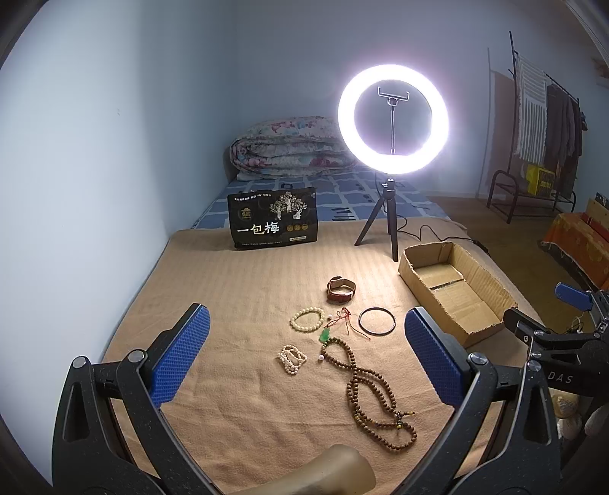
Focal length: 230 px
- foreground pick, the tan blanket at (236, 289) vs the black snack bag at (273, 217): The tan blanket
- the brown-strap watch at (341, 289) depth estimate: 484 mm
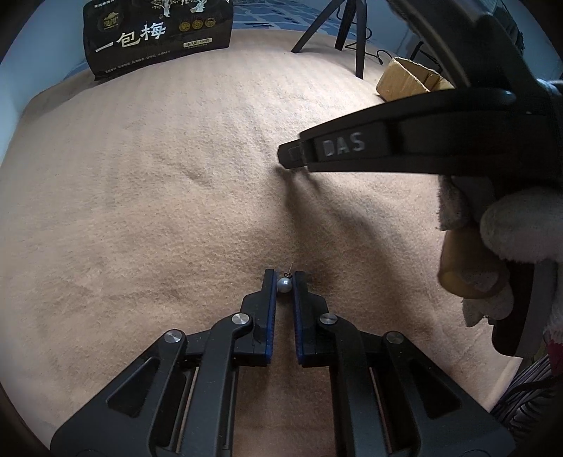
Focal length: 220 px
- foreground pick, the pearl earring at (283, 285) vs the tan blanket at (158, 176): The pearl earring
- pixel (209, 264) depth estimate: 120 mm
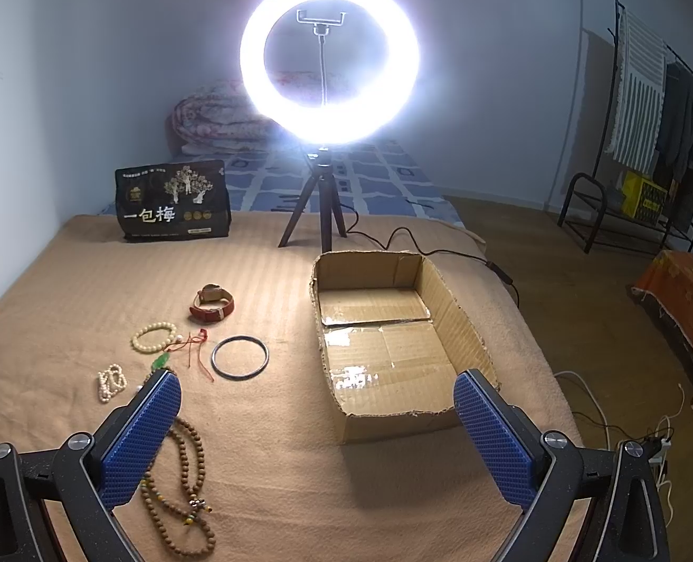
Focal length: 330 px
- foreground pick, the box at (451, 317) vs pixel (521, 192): The box at (451, 317)
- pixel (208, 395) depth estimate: 319 mm
